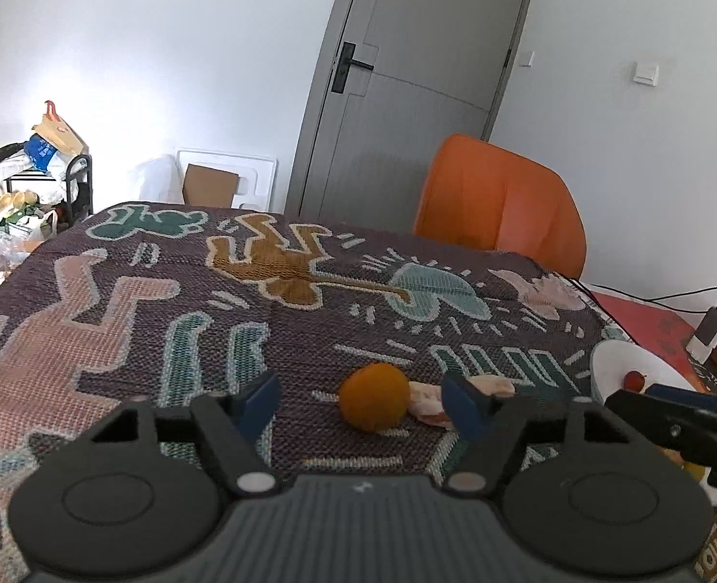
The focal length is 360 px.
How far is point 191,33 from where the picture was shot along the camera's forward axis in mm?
1098

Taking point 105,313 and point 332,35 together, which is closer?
point 105,313

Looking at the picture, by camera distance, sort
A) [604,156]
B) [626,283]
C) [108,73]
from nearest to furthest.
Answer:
[626,283], [604,156], [108,73]

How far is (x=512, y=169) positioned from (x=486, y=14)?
1.148 metres

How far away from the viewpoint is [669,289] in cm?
69.0

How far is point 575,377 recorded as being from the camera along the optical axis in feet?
0.938

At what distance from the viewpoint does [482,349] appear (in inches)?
11.52

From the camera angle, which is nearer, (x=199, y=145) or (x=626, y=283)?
(x=626, y=283)

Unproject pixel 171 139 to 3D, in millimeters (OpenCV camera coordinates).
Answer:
(-825, -667, 1330)

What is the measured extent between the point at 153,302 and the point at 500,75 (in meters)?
1.791

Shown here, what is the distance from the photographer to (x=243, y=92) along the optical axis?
4.254 feet

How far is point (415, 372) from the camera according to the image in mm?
243

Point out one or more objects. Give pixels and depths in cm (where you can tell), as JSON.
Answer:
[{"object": "cluttered rack", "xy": [32, 181]}, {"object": "grey door", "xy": [406, 89], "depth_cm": 141.0}, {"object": "orange fruit", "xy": [374, 397], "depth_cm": 18.2}]

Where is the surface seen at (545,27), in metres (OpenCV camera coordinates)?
(0.832, -1.184, 1.124)

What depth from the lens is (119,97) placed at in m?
1.160

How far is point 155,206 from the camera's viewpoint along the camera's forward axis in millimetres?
369

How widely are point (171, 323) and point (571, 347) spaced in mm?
371
